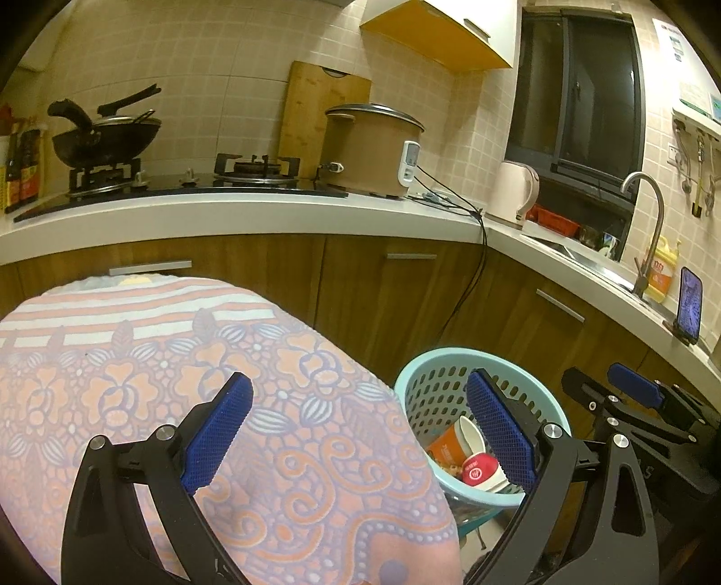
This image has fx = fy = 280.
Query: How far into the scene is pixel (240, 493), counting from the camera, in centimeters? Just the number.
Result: 13.2
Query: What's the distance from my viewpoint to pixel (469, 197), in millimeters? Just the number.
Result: 1104
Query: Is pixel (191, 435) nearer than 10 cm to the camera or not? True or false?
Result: true
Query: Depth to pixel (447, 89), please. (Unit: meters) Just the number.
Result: 0.981
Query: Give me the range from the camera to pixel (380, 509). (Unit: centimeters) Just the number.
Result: 14.4
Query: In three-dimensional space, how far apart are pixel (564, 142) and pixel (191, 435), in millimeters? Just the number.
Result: 1454
